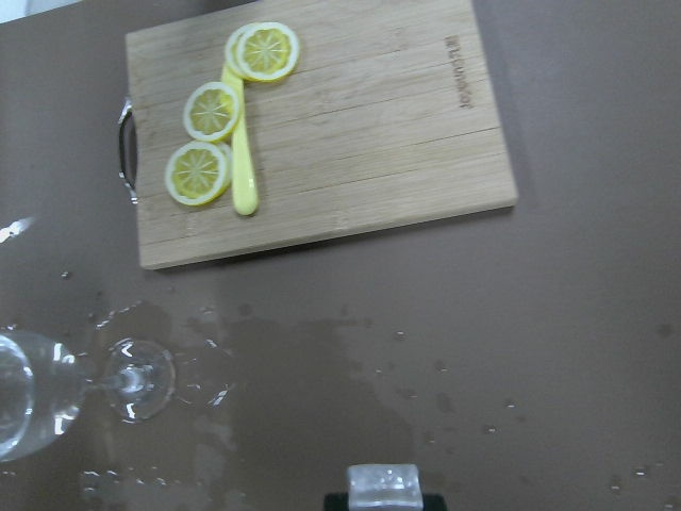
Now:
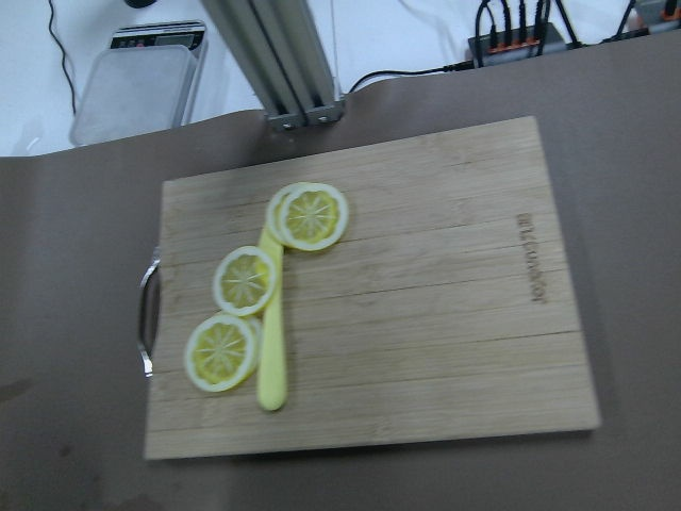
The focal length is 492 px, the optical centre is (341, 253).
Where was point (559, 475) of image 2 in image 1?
[482, 242]
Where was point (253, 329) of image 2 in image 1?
[224, 152]
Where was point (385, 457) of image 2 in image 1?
[344, 245]
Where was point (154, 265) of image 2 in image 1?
[127, 110]
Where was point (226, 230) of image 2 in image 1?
[190, 72]
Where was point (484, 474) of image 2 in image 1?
[424, 248]
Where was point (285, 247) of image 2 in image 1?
[245, 80]
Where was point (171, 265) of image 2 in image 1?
[143, 107]
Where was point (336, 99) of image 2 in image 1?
out of view
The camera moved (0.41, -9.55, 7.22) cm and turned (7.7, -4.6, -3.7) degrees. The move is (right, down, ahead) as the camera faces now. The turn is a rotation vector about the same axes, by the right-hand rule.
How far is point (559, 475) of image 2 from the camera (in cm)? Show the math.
In image 1: (482, 242)
Lens distortion: small
Corrected for the turn = (482, 242) rotated by (-7.7, 4.6, 3.7) degrees = (525, 320)
Disparity in y = 320 - 475 = -155 px
Pixels from centre = 320 - 253 = 67 px
Depth = (focal length × move down - pixels from centre × move ahead) / disparity = (492 × (-9.55) - 67 × 7.22) / (-155) = (-4698.6 - 483.74) / (-155) = -5182.34 / (-155) = 33.4 cm
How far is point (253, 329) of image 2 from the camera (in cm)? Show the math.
In image 1: (224, 152)
Lens distortion: small
Corrected for the turn = (224, 152) rotated by (-7.7, 4.6, 3.7) degrees = (271, 215)
Disparity in y = 215 - 329 = -114 px
Pixels from centre = 215 - 253 = -38 px
Depth = (focal length × move down - pixels from centre × move ahead) / disparity = (492 × (-9.55) - (-38) × 7.22) / (-114) = (-4698.6 - (-274.36)) / (-114) = -4424.24 / (-114) = 38.8 cm
